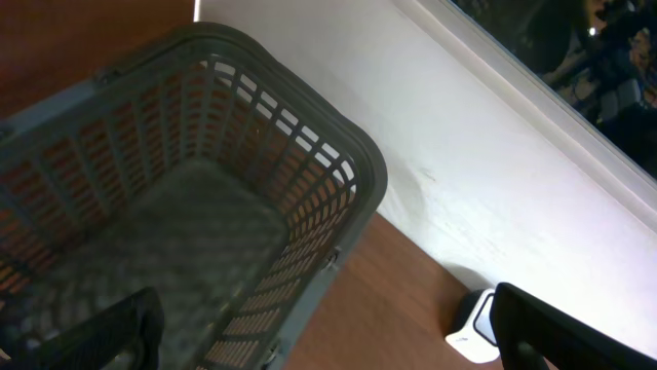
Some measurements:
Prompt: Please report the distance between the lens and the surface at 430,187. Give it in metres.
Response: Estimated at 0.615 m.

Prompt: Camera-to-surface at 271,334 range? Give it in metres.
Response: It's 0.285 m away.

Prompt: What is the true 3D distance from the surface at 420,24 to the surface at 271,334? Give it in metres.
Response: roughly 0.413 m

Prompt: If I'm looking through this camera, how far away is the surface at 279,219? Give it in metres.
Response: It's roughly 0.575 m from the lens.

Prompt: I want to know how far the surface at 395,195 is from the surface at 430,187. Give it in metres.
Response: Estimated: 0.083 m.

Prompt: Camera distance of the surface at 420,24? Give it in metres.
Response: It's 0.441 m away.

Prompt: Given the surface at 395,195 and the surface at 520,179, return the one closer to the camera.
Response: The surface at 520,179, by the look of it.

